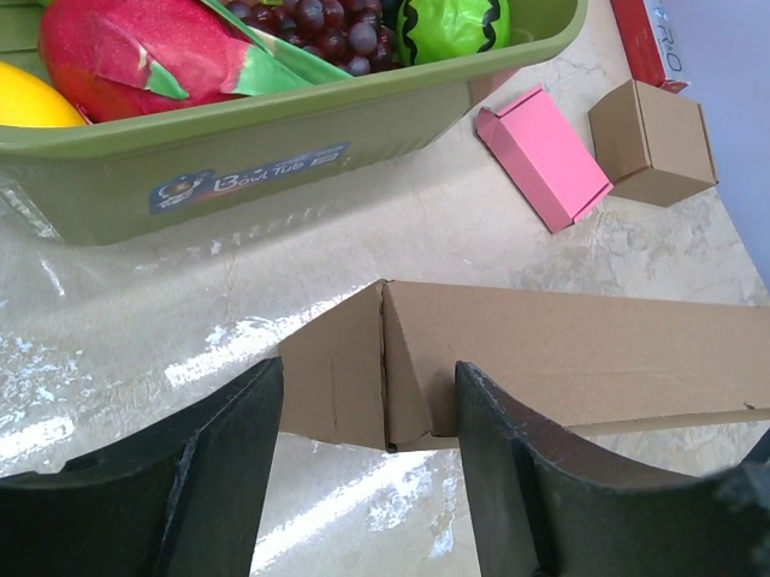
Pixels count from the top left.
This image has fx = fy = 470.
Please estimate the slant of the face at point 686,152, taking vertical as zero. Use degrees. 89
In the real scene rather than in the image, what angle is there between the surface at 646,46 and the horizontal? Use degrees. 89
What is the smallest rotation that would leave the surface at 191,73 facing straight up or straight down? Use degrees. 25
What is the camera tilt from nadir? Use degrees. 28
